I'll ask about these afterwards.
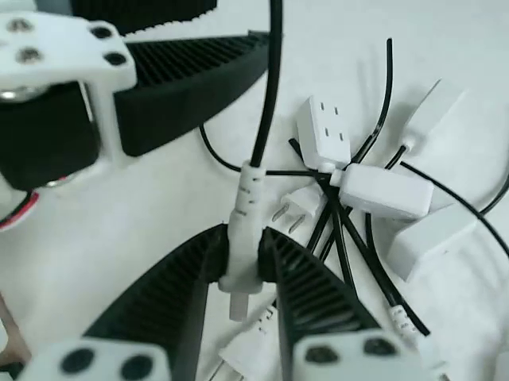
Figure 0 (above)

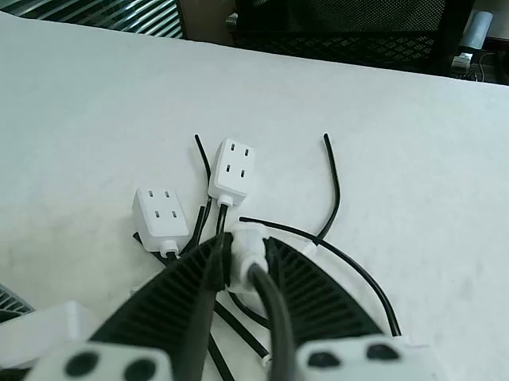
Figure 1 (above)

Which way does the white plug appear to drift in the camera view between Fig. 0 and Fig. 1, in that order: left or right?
left
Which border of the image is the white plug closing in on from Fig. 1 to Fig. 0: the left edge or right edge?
right edge
